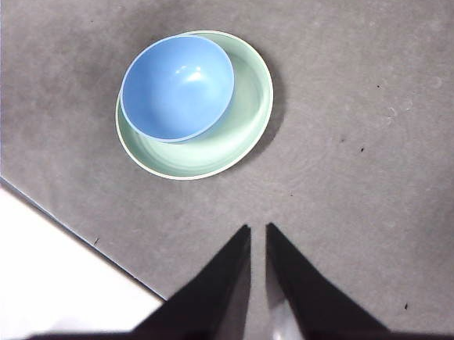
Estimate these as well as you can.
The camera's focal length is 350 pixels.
Input: To reach the green plate near (207, 154), which vertical direction in the picture must the blue bowl near (176, 91) travel?
Output: down
Input: Is the measured width of the blue bowl near (176, 91) above 6 centimeters? Answer yes or no.
Output: yes
